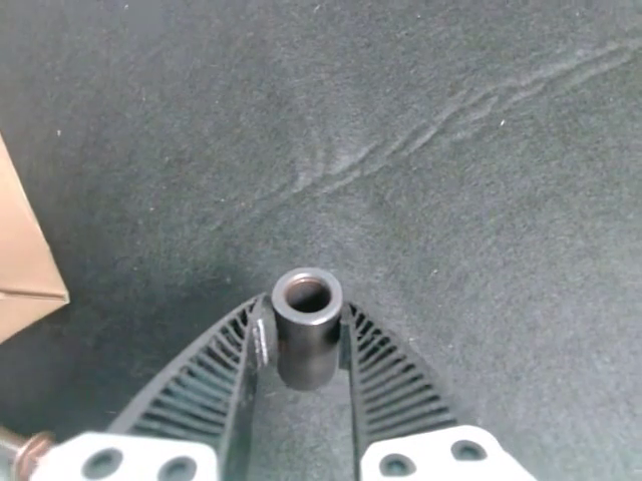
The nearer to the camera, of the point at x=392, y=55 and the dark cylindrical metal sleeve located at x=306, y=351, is the dark cylindrical metal sleeve located at x=306, y=351.
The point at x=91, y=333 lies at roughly 19.6 cm from the camera.
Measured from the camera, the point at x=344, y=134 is 20.5 cm away.
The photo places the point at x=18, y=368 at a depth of 19.7 cm.
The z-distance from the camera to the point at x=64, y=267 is 20.4 cm.
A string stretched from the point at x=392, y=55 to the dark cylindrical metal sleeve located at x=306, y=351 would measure 14.9 cm.
